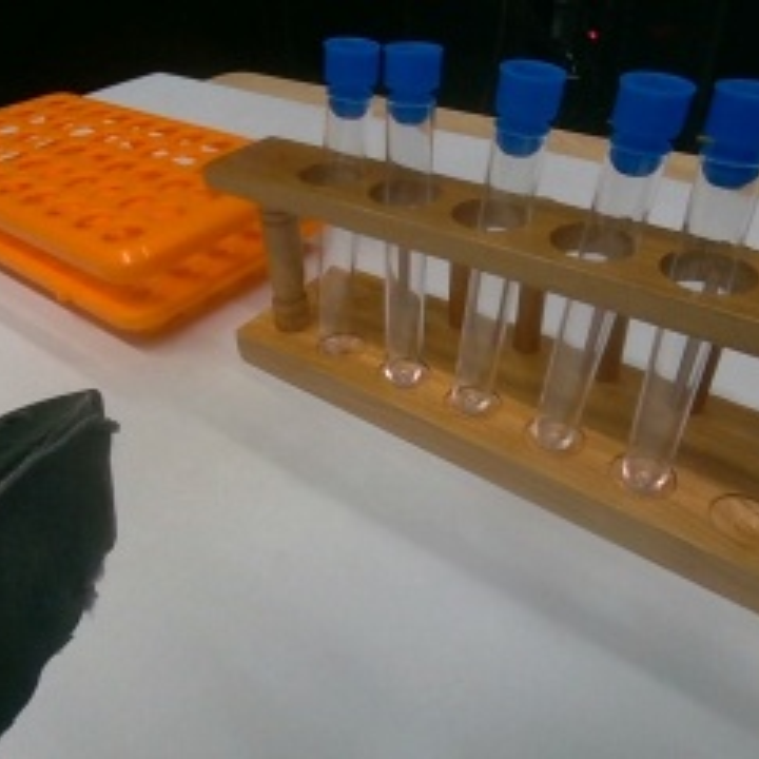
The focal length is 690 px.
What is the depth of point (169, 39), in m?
1.442
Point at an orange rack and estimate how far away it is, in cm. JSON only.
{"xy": [58, 181], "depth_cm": 33.6}
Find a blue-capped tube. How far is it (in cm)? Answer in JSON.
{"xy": [653, 102], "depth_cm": 14.9}
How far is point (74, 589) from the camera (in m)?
0.076
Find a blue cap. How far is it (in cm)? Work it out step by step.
Pixel: (532, 80)
Edges: (531, 61), (531, 153)
Span in the image = 153 - 61 = 92 px
Real span: about 2.2 cm
Distance = focal length * real span / span in the image = 690 * 2.2 / 92 = 16.5 cm
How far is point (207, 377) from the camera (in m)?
0.284
